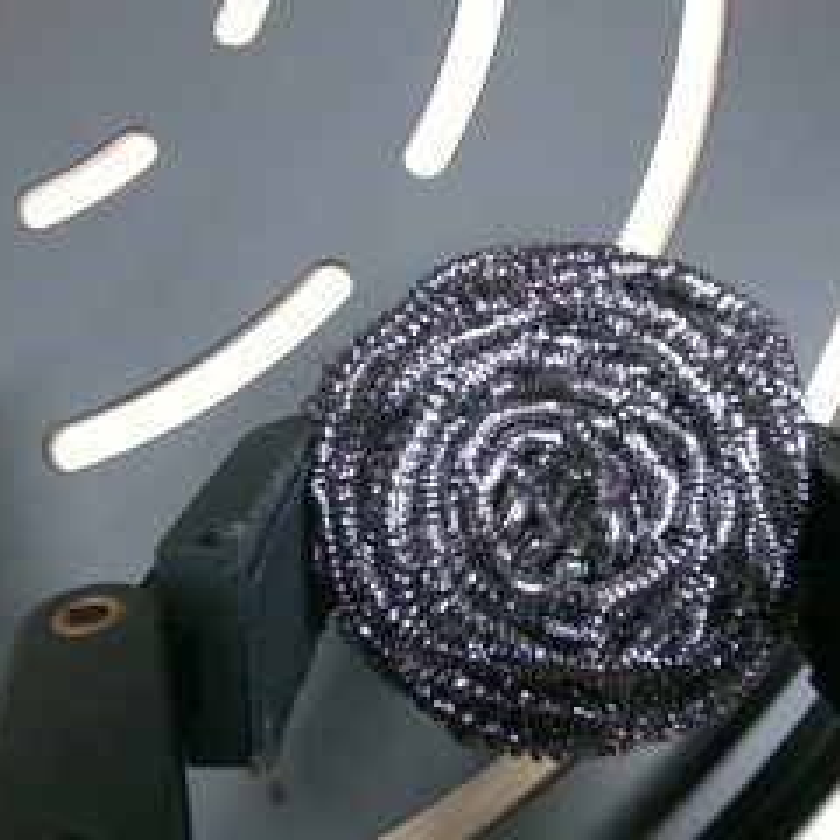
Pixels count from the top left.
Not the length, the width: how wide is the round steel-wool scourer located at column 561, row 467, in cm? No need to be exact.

The width across the round steel-wool scourer located at column 561, row 467 works out to 5 centimeters.

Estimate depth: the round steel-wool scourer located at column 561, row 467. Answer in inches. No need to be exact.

The round steel-wool scourer located at column 561, row 467 appears at a camera distance of 3 inches.

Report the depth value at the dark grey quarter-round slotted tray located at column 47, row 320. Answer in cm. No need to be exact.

Along the camera's viewing axis, the dark grey quarter-round slotted tray located at column 47, row 320 is 13 centimeters out.

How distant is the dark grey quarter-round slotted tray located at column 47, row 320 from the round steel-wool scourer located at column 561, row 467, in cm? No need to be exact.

The 3D distance between the round steel-wool scourer located at column 561, row 467 and the dark grey quarter-round slotted tray located at column 47, row 320 comes to 10 centimeters.

